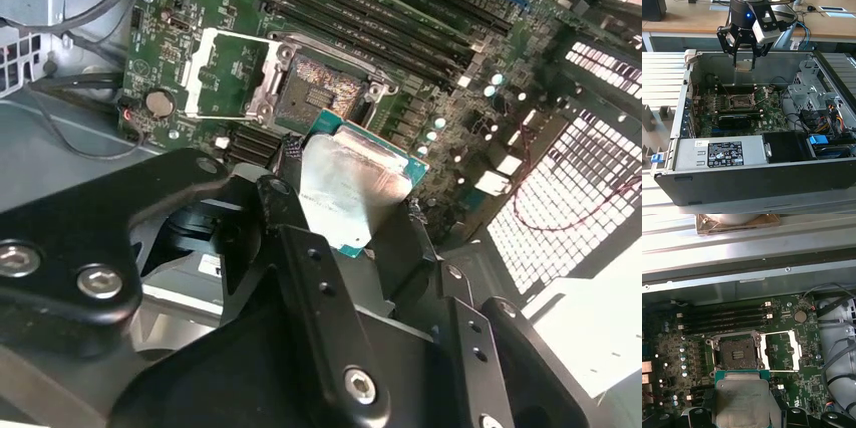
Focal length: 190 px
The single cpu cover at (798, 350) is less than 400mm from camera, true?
yes
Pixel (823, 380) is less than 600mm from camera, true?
yes
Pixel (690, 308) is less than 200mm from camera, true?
no
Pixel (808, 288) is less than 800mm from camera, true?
yes
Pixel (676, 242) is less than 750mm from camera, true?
yes
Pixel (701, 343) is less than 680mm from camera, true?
yes
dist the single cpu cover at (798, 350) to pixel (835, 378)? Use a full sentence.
In the real scene, the single cpu cover at (798, 350) and pixel (835, 378) are separated by 107mm, point to point.
